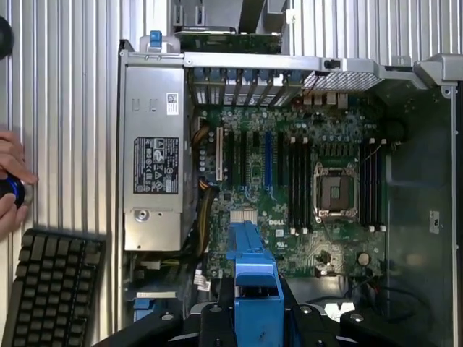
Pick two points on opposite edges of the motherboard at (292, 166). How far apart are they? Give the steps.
Physical size: about 28.9 cm
Opposite edges: (291, 107), (295, 277)
Size in the image = sqrt((295 - 291)^2 + (277 - 107)^2) = 170 px
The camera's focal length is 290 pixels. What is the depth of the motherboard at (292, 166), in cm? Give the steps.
Depth = focal length * physical size / size in the image = 290 * 28.9 / 170 = 49.3 cm
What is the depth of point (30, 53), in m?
0.48
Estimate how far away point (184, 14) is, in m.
0.47
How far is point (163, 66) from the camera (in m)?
0.32
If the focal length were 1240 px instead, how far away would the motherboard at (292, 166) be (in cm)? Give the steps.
Depth = focal length * physical size / size in the image = 1240 * 28.9 / 170 = 210.8 cm
